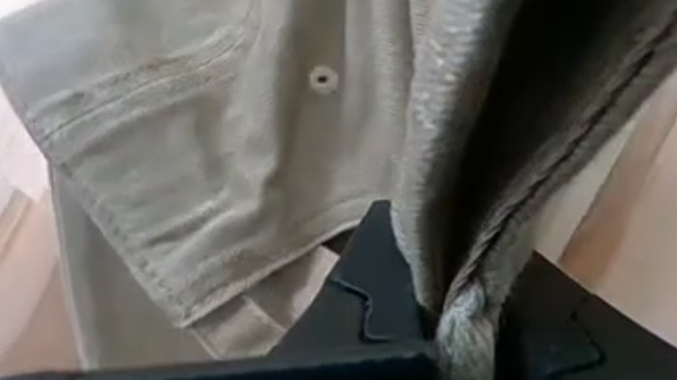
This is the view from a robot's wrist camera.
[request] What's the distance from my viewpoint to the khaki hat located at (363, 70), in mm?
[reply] approx. 175 mm
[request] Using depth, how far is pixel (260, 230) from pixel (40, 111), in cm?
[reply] approx. 6.6 cm
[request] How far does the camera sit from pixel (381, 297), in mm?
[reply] approx. 74 mm
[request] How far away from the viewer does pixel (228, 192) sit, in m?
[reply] approx. 0.182 m
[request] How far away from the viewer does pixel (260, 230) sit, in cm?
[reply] approx. 18.1 cm
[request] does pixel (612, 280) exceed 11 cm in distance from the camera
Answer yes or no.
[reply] yes
